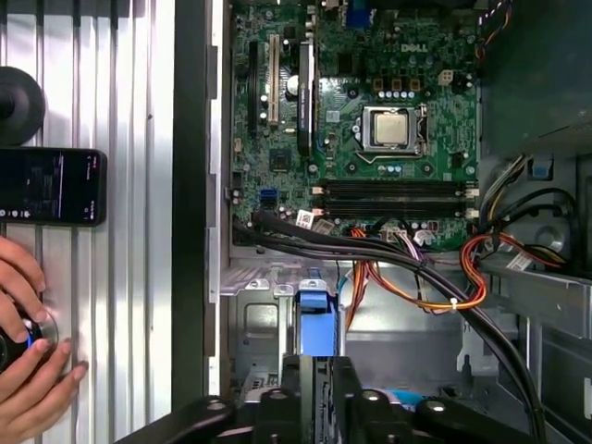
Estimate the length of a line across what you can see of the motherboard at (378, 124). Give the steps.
True size ~ 24.2 cm
Edge pixels: (233, 121), (476, 127)
Apparent size = sqrt((476 - 233)**2 + (127 - 121)**2) = 243 px
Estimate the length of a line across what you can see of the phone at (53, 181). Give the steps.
True size ~ 7.8 cm
Edge pixels: (53, 148), (53, 224)
Apparent size = 224 - 148 = 76 px
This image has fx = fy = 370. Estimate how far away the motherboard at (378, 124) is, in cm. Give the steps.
Depth = focal length * true size / apparent size = 370 * 24.2 / 243 = 36.8 cm
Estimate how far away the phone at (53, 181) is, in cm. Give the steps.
Depth = focal length * true size / apparent size = 370 * 7.8 / 76 = 38.0 cm
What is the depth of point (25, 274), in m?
0.365
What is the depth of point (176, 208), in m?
0.208
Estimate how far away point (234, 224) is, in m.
0.343
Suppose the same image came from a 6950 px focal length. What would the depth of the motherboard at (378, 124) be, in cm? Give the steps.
Depth = focal length * true size / apparent size = 6950 * 24.2 / 243 = 692.1 cm
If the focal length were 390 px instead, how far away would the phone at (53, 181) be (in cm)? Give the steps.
Depth = focal length * true size / apparent size = 390 * 7.8 / 76 = 40.0 cm
